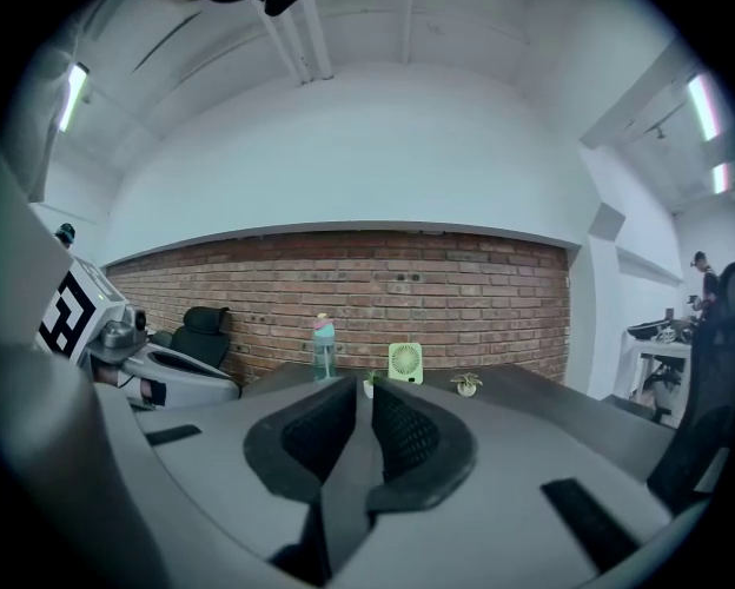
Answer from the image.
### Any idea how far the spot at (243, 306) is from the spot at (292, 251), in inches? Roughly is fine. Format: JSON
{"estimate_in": 17}

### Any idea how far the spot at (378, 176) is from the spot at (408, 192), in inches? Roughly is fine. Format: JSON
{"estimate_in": 6}

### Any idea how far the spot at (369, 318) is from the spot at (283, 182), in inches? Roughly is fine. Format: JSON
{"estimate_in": 32}

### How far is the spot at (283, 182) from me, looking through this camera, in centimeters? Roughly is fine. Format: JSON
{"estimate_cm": 77}

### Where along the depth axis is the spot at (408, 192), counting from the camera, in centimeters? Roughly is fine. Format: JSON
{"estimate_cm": 73}

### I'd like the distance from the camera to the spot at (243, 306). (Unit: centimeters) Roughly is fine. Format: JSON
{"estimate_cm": 90}

